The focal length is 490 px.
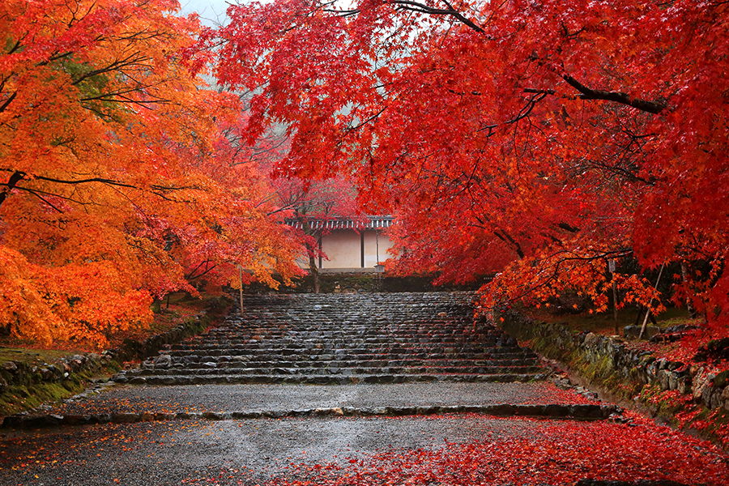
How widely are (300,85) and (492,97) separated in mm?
2081

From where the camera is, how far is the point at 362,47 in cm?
524

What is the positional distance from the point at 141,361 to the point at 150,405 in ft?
16.0

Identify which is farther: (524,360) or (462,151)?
(524,360)

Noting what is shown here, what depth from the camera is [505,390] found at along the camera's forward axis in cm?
1108

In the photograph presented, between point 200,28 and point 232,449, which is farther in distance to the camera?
point 200,28

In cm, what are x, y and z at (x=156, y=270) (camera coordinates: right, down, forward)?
(-514, 67, 1215)

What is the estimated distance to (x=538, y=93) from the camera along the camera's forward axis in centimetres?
484

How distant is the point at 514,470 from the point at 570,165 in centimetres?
527

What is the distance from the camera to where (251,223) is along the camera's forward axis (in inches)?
760

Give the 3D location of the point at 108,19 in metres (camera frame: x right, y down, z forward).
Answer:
(-3.79, -3.31, 7.26)

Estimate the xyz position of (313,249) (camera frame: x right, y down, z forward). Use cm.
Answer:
(-268, 36, 2556)

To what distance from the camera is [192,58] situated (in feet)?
25.4

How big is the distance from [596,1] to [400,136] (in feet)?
7.24

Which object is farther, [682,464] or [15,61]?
[15,61]

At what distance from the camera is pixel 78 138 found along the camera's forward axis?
827cm

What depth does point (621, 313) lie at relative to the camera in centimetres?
1248

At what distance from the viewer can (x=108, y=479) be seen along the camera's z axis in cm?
526

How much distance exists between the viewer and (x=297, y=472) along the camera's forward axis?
536 centimetres

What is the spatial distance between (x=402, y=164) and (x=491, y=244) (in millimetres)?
8598

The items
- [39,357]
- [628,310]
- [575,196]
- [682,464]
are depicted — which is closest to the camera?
[682,464]

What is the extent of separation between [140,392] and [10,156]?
20.2 ft

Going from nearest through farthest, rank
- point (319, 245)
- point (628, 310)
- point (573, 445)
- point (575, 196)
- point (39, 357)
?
point (573, 445) < point (575, 196) < point (39, 357) < point (628, 310) < point (319, 245)
